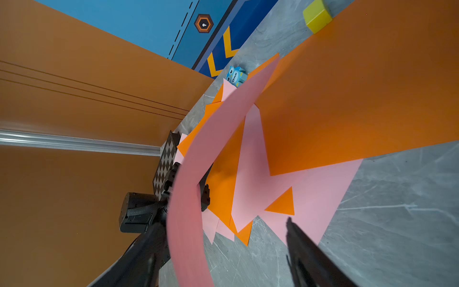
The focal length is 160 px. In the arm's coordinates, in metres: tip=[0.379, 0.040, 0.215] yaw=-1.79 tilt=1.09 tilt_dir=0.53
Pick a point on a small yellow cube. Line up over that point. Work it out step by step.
Small yellow cube: at (316, 14)
Going straight down, the gripper lands at: (348, 206)
Error right in the picture: about 0.008 m (measured parallel to the ground, though from here the point appears left of the landing spot)
Error up in the picture: about 0.270 m
Picture right, in the arm's axes = (cos(yaw), sin(yaw)) = (cos(-1.79), sin(-1.79)) = (-0.217, -0.976)
Picture up, in the arm's axes = (-sin(yaw), cos(yaw)) = (0.976, -0.217)
Move = error right * picture right + error up * picture up = 0.008 * (-0.217, -0.976) + 0.270 * (0.976, -0.217) = (0.262, -0.066) m
Target = tip + move = (0.379, 0.040) + (0.262, -0.066) = (0.641, -0.026) m
Distance to move = sqrt(0.262^2 + (-0.066)^2) = 0.270 m
Lined up to begin with (within 0.02 m)? 0.270 >= 0.02, so no
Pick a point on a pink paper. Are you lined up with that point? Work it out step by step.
Pink paper: at (319, 191)
Going straight down, the gripper lands at: (348, 206)
Error right in the picture: about -0.034 m
Error up in the picture: about 0.016 m
Picture right, in the arm's axes = (cos(yaw), sin(yaw)) = (cos(-1.79), sin(-1.79)) = (-0.217, -0.976)
Picture up, in the arm's axes = (-sin(yaw), cos(yaw)) = (0.976, -0.217)
Move = error right * picture right + error up * picture up = -0.034 * (-0.217, -0.976) + 0.016 * (0.976, -0.217) = (0.023, 0.030) m
Target = tip + move = (0.379, 0.040) + (0.023, 0.030) = (0.402, 0.070) m
Distance to move = sqrt(0.023^2 + 0.030^2) = 0.038 m
Lined up (within 0.02 m)? 0.038 >= 0.02, so no
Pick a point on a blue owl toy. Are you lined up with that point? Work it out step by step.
Blue owl toy: at (236, 76)
Going straight down, the gripper lands at: (348, 206)
Error right in the picture: about -0.195 m
Error up in the picture: about 0.281 m
Picture right, in the arm's axes = (cos(yaw), sin(yaw)) = (cos(-1.79), sin(-1.79)) = (-0.217, -0.976)
Picture up, in the arm's axes = (-sin(yaw), cos(yaw)) = (0.976, -0.217)
Move = error right * picture right + error up * picture up = -0.195 * (-0.217, -0.976) + 0.281 * (0.976, -0.217) = (0.317, 0.129) m
Target = tip + move = (0.379, 0.040) + (0.317, 0.129) = (0.696, 0.169) m
Distance to move = sqrt(0.317^2 + 0.129^2) = 0.342 m
Lined up (within 0.02 m)? 0.342 >= 0.02, so no
